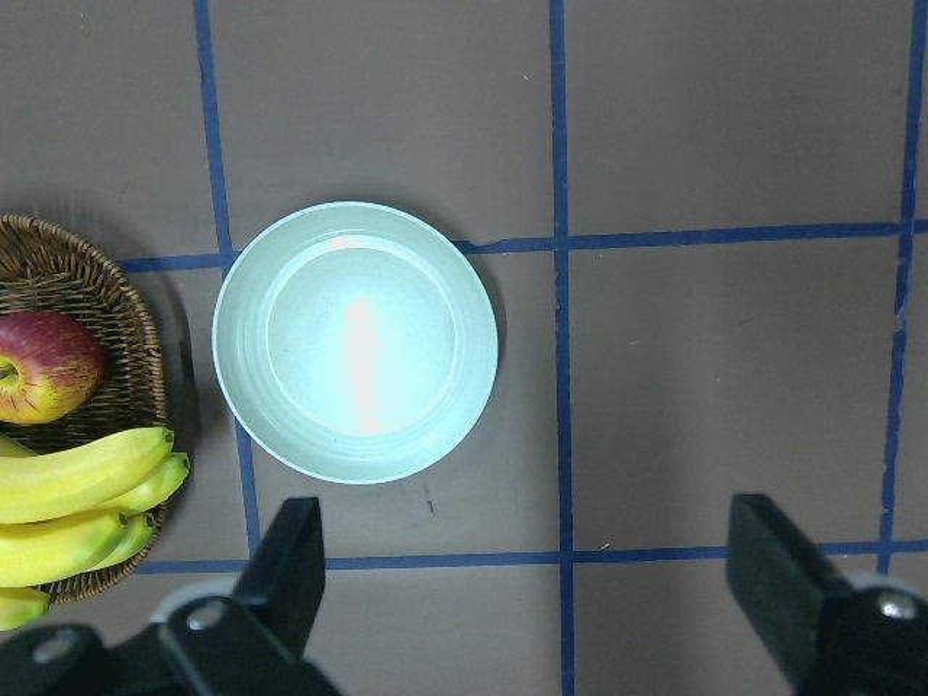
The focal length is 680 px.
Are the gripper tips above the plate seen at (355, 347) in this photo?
Nope.
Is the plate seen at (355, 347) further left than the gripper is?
Yep.
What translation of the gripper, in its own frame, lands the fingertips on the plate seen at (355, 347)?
Left 10.5cm, then down 3.0cm, then forward 32.5cm.
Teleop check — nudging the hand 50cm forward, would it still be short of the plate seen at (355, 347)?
Nope.
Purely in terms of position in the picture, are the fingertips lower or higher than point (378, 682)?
Higher.
